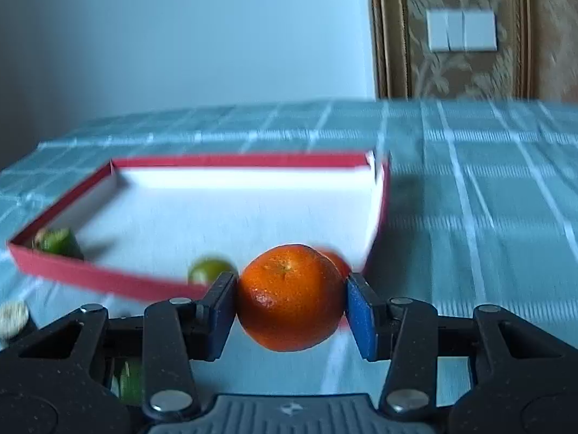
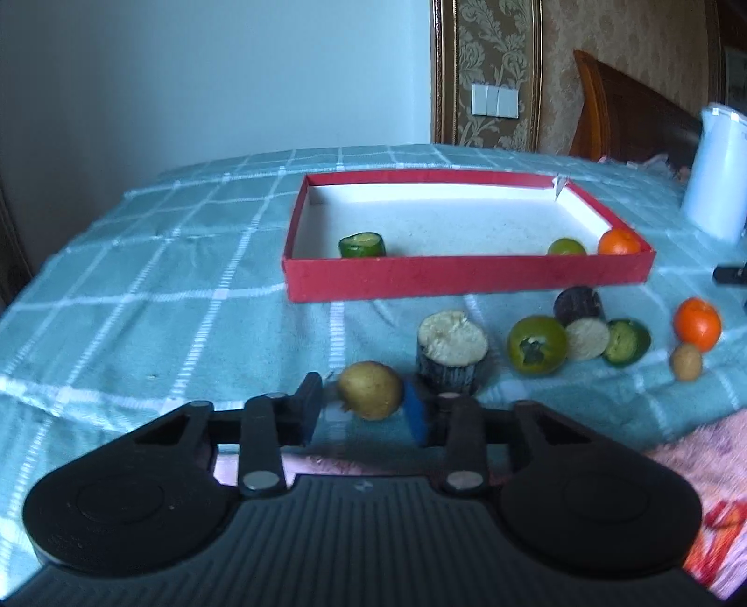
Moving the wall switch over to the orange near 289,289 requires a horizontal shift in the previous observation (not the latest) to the left.
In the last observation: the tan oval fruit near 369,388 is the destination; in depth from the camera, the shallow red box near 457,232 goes closer
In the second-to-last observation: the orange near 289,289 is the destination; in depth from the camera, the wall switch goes closer
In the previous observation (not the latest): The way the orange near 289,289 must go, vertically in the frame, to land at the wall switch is up.
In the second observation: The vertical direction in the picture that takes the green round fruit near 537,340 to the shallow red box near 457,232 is up.
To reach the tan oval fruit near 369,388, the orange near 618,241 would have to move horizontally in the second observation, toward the left.
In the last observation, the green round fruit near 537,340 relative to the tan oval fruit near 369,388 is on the right.
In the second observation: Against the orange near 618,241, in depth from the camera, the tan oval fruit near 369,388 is closer.
